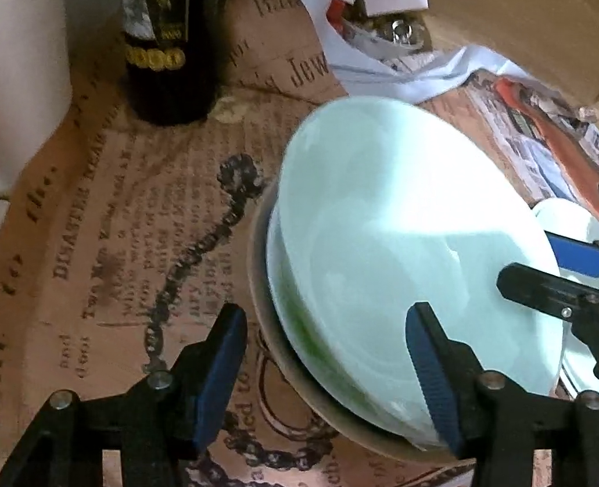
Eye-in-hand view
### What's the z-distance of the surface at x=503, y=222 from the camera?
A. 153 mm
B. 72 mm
A

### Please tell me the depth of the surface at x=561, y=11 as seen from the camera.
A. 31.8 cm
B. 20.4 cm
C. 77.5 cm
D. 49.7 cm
A

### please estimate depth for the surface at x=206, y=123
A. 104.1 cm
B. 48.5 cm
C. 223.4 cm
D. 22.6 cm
D

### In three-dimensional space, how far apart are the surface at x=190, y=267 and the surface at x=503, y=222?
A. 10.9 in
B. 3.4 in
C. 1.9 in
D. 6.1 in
D

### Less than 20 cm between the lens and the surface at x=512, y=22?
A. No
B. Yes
A

